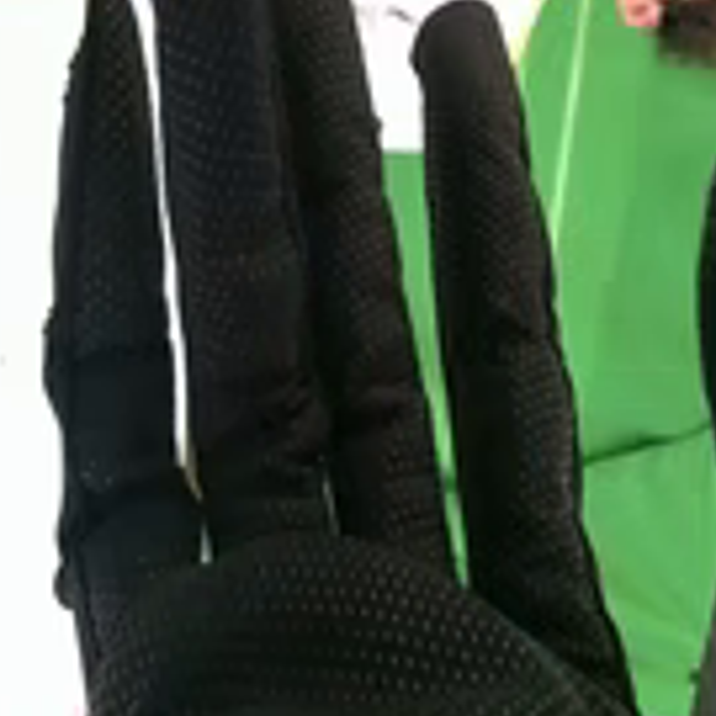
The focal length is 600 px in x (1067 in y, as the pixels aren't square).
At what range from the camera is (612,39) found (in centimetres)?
130.9

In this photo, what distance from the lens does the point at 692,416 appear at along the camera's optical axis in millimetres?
1431

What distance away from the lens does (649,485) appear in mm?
1444

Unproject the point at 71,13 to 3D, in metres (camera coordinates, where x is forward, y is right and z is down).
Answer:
(0.230, -0.114, -0.077)

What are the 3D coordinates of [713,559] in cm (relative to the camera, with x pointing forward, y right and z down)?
(144.9, 83.8, 26.6)

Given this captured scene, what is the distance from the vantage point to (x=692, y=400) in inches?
56.24

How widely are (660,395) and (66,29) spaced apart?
146.2 cm

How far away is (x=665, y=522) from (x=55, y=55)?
1.515 m

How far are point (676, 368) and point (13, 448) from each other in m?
1.481

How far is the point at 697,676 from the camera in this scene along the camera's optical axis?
1461 millimetres

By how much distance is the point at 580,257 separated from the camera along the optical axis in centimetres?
139.0

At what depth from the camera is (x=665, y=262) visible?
1392 millimetres

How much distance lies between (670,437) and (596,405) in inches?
6.98

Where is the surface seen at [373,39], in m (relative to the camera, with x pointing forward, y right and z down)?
(0.834, 0.022, -0.254)

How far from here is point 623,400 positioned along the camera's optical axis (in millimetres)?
1429

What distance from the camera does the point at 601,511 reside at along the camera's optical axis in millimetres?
1448
